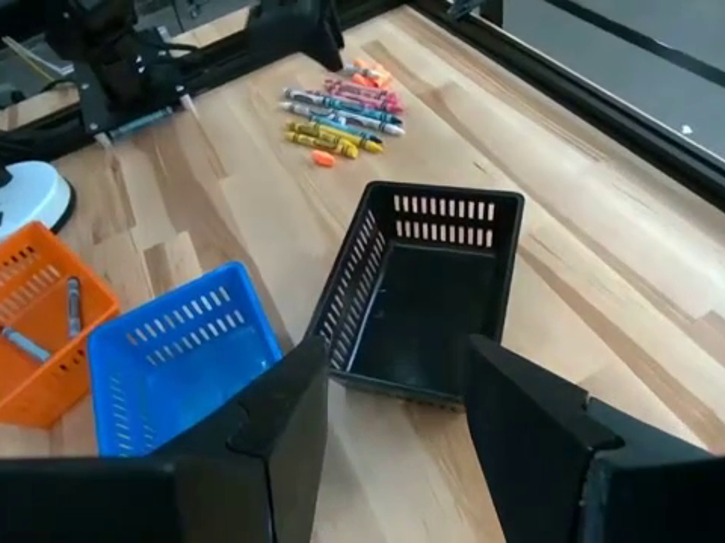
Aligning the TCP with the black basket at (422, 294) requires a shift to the right.
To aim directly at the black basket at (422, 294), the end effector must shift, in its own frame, down.
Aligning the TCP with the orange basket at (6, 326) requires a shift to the left.
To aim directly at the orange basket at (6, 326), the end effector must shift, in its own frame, down.
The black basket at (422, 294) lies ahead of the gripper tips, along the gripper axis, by 23.5 centimetres.
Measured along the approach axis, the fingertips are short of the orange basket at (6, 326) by 27.6 centimetres.
